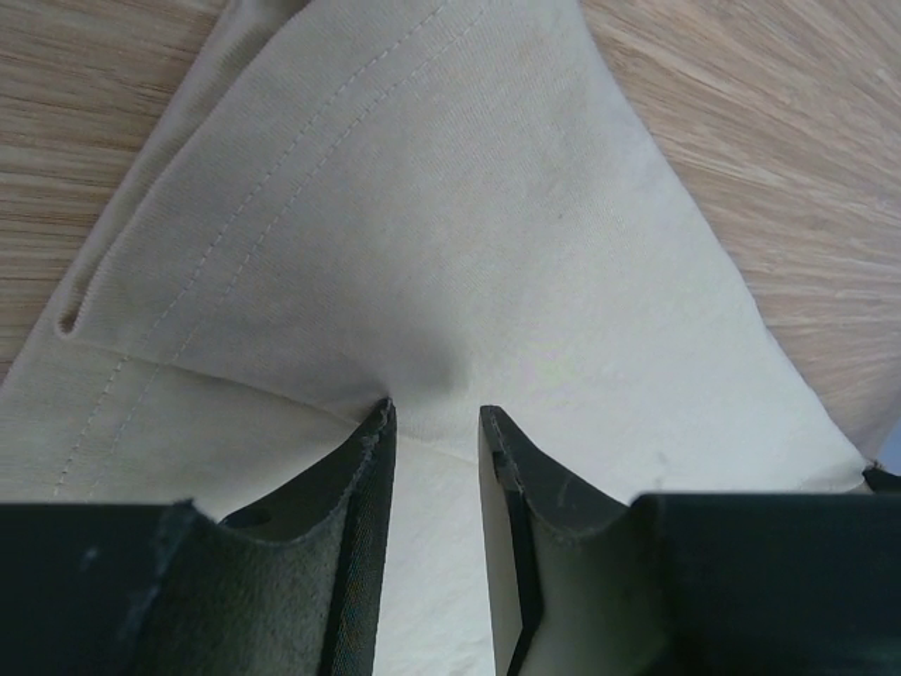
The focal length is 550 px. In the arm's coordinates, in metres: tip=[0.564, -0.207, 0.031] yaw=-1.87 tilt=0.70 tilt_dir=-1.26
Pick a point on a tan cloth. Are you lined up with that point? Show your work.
Tan cloth: at (424, 211)
Spot straight below the gripper: (423, 394)
Offset right in the picture ≈ 0.001 m
Offset up in the picture ≈ 0.052 m
Picture right, in the arm's axes = (cos(yaw), sin(yaw)) = (cos(-1.87), sin(-1.87)) = (-0.295, -0.956)
Picture up, in the arm's axes = (-sin(yaw), cos(yaw)) = (0.956, -0.295)
Move = offset right * picture right + offset up * picture up = 0.001 * (-0.295, -0.956) + 0.052 * (0.956, -0.295) = (0.049, -0.016) m
Target = tip + move = (0.564, -0.207) + (0.049, -0.016) = (0.613, -0.223) m
Length of the move = sqrt(0.049^2 + (-0.016)^2) = 0.052 m
Lined up (within 0.02 m)? 0.052 >= 0.02, so no
